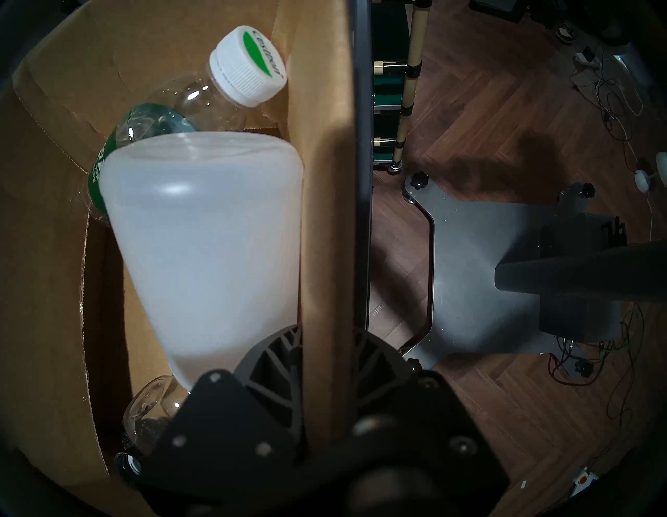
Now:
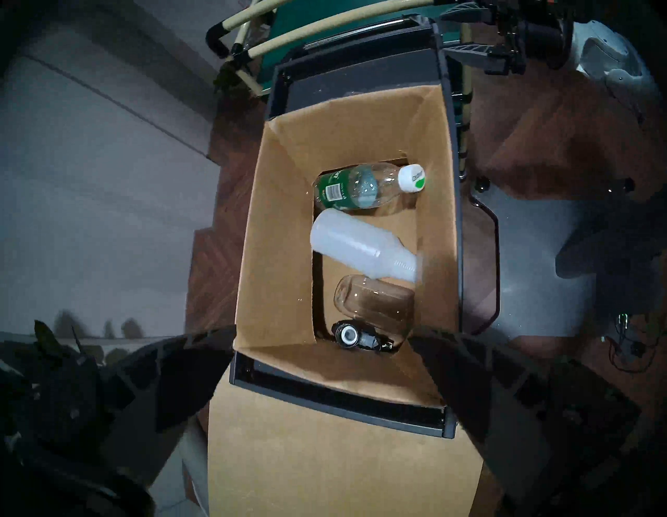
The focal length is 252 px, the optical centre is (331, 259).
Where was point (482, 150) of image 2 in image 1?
[421, 138]
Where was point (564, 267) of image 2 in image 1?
[504, 278]
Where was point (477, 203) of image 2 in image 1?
[412, 200]
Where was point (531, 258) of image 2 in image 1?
[468, 267]
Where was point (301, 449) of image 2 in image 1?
out of view
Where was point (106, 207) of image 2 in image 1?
out of view
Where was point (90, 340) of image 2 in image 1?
out of view
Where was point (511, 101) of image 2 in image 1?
[459, 83]
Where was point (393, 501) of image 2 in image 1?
out of view
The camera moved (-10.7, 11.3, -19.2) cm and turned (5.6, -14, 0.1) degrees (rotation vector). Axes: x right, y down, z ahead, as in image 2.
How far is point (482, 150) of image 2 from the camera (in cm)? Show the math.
In image 1: (421, 138)
Lens distortion: too large to triangulate
Depth ≈ 112.6 cm
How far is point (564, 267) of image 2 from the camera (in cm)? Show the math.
In image 1: (504, 278)
Lens distortion: too large to triangulate
Depth ≈ 80.6 cm
